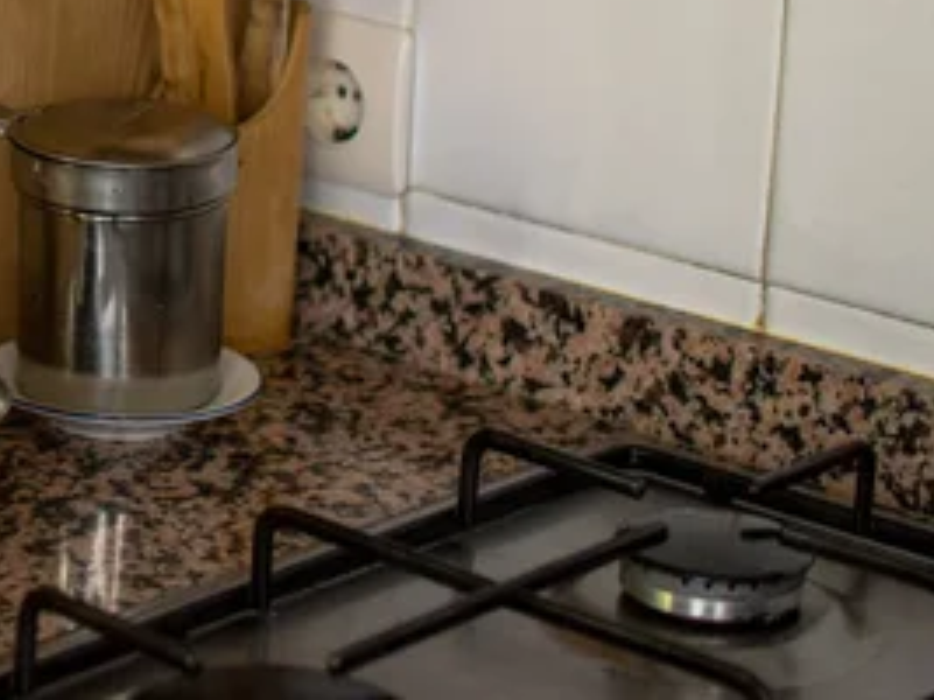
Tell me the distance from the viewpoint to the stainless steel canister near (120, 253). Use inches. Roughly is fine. 81 in from the camera.
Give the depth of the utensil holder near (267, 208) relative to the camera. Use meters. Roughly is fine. Estimated at 2.17 m.
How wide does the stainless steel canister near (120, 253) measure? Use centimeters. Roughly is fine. 9 cm or so.
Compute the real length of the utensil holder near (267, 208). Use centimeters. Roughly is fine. I'd say 17 cm.
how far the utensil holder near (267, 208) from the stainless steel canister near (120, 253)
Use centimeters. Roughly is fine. Somewhere around 15 cm.
